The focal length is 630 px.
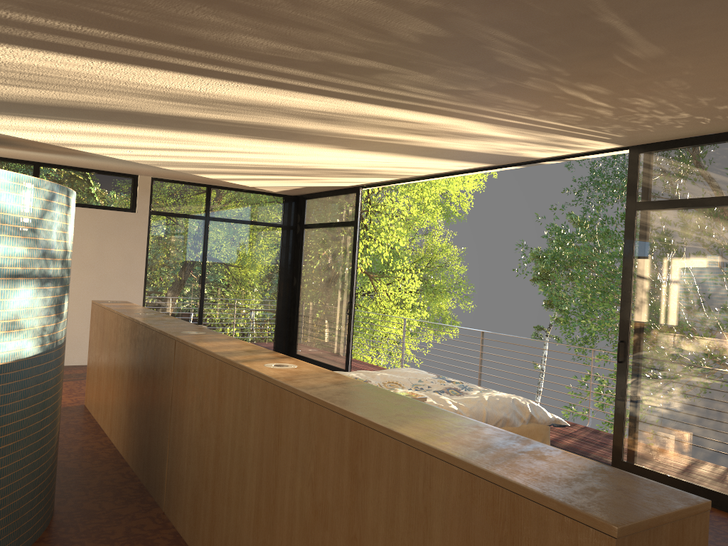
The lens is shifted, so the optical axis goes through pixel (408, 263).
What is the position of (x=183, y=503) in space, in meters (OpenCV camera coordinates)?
(-1.14, 1.22, 3.18)

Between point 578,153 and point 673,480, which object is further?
point 578,153

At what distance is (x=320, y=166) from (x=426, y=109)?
2382 mm

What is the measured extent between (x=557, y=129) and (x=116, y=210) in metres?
6.60

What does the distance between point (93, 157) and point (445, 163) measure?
2722mm

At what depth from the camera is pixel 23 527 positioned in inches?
114

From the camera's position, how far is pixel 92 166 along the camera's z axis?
655 cm

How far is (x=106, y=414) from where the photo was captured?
16.2ft

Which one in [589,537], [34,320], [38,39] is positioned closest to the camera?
[589,537]

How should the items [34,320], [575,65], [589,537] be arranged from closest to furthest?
1. [589,537]
2. [575,65]
3. [34,320]

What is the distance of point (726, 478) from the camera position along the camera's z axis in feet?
13.3

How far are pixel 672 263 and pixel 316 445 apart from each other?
3.29m

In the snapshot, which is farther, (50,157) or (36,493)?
(50,157)

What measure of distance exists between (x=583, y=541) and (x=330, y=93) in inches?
60.6

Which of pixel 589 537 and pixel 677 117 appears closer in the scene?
pixel 589 537

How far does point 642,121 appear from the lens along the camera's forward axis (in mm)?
3343

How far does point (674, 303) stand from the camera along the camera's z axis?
443cm

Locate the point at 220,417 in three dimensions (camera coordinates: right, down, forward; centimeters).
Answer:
(-84, 69, 282)

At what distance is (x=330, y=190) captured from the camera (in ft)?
28.7

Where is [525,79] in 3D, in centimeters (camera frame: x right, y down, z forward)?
(39, -61, 208)

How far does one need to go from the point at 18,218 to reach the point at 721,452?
4.22 metres

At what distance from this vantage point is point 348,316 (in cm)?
815

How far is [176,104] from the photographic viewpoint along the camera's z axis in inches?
83.5
